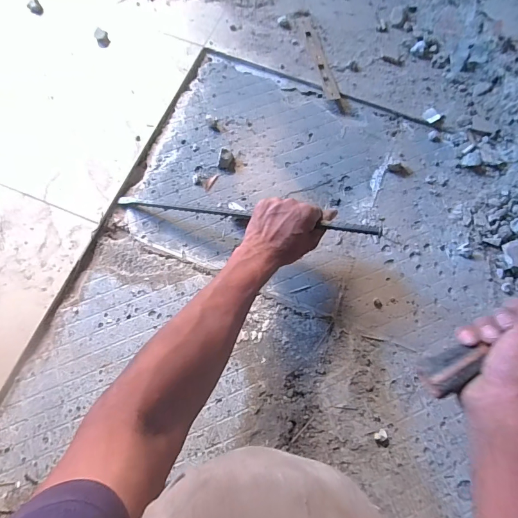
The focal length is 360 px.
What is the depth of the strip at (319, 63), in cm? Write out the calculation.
Edge pixels: (302, 16), (335, 101)
True size ≈ 17.1 cm
Size in pixels = √((335 − 302)² + (101 − 16)²) = 91 px
Distance = focal length × true size ÷ size in pixels = 360 × 17.1 ÷ 91 = 67.6 cm
